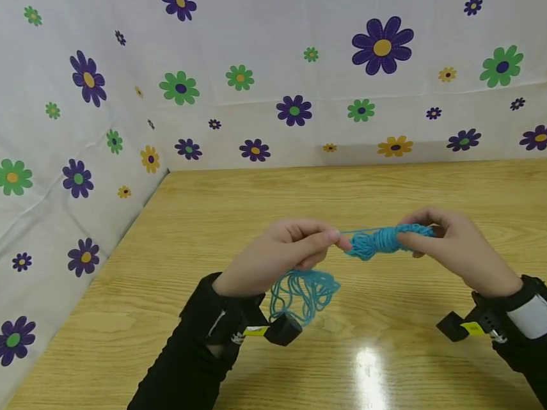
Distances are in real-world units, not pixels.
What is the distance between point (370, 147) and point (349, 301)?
0.368 metres

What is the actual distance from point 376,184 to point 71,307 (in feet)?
1.935

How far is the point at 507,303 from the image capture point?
0.276 meters

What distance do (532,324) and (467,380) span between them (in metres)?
0.142

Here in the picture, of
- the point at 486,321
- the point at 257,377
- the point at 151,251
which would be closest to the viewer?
the point at 486,321

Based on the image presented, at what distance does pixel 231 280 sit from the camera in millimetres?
297

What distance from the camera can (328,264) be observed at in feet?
1.726

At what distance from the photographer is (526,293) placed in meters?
0.273

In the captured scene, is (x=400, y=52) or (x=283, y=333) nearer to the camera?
(x=283, y=333)

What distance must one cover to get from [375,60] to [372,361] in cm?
51.3

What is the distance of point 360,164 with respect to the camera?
0.715 metres

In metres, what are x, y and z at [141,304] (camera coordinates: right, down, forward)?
(-0.202, 0.171, 0.523)

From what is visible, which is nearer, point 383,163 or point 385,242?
point 385,242

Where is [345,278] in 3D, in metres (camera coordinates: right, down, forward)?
(0.113, 0.126, 0.499)

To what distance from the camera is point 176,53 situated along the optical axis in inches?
24.30

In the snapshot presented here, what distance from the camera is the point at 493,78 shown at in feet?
1.752

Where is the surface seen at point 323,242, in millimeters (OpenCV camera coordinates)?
(46, 38, 295)

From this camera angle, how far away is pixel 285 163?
0.754 metres

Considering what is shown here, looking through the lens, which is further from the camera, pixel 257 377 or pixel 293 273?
pixel 257 377

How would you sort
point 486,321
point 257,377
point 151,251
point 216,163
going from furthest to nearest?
point 216,163, point 151,251, point 257,377, point 486,321

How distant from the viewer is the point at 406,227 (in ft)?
1.153

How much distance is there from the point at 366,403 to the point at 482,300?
0.184 meters

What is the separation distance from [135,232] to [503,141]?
76.4cm
